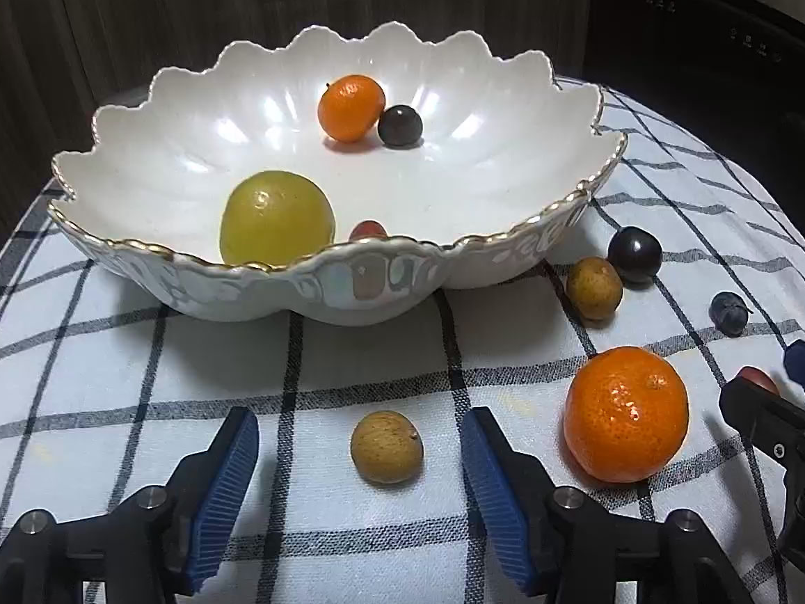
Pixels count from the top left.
The camera is separated from the dark grape by 248 millimetres.
The distance between the camera and the small mandarin at 352,108 comes out to 237 millimetres.
In this image, the depth of the yellow-green fruit is roughly 151 millimetres.
The physical width of the small tan longan comes out to 22 millimetres.
Of the scalloped white bowl and the checked cloth, the more distant from the viewpoint is the checked cloth.
